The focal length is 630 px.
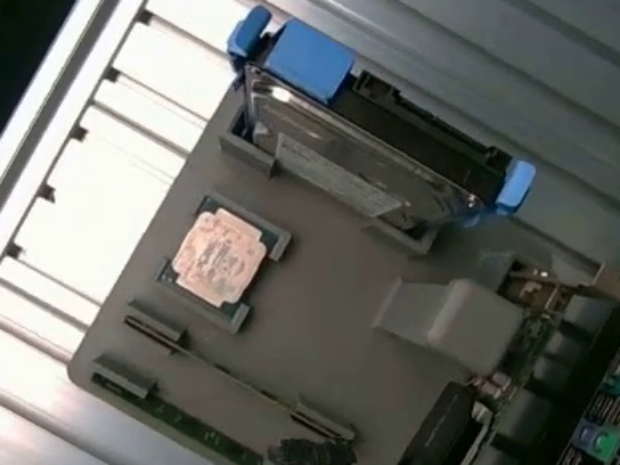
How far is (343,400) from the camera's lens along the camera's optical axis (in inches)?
14.21

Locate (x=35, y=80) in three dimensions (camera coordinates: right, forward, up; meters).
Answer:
(-0.163, 0.368, 0.090)

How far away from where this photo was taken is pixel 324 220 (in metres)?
0.37

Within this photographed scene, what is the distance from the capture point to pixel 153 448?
360 mm

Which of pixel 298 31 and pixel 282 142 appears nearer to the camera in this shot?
pixel 298 31

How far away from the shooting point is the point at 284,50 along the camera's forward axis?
0.22 meters

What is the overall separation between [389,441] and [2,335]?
9.31 inches

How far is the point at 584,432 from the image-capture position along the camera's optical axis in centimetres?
35.4

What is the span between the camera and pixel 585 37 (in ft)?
1.29

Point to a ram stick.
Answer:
(188,424)

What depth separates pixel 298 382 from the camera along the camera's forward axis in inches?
14.18

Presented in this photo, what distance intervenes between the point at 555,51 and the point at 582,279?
0.14 metres

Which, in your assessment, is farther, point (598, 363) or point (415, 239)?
point (598, 363)

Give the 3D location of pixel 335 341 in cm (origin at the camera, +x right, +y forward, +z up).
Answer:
(1.5, 36.3, -6.4)

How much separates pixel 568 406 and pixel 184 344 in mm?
225

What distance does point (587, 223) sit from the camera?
0.39 m

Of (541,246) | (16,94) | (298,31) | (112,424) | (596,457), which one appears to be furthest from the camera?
(16,94)

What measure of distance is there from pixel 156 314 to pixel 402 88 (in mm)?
198
